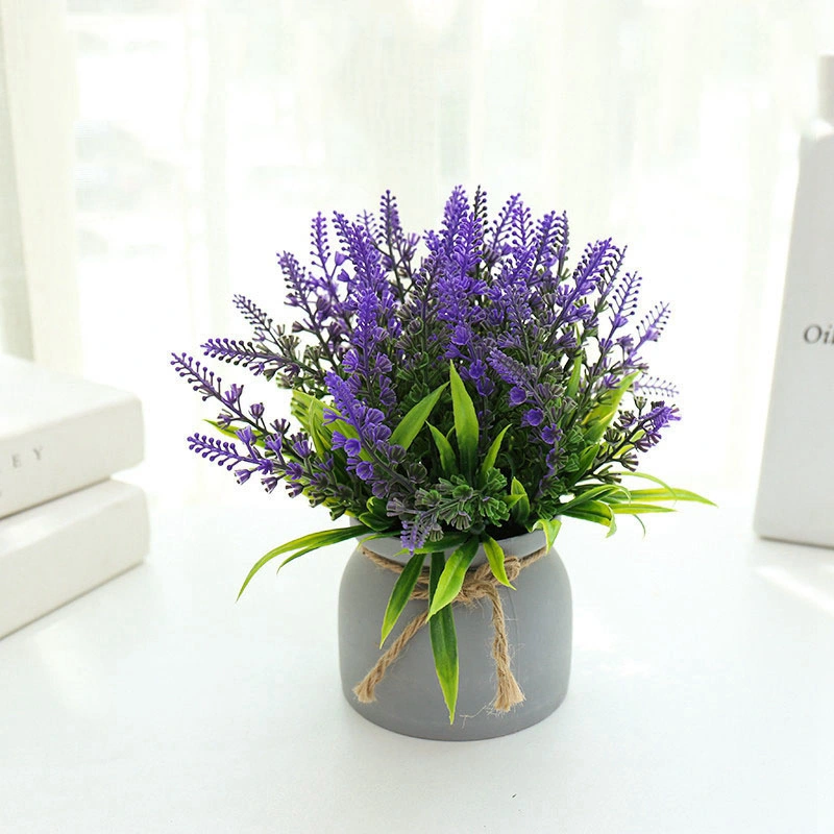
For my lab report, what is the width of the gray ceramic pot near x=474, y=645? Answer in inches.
About 3.8 inches.
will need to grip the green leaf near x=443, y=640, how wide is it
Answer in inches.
About 0.4 inches.
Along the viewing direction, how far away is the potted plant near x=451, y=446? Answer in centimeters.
About 63.8 centimeters.
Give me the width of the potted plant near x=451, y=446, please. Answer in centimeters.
About 21.9 centimeters.
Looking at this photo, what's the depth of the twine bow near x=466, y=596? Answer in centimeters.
About 63.6 centimeters.
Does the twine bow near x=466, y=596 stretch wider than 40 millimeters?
Yep.
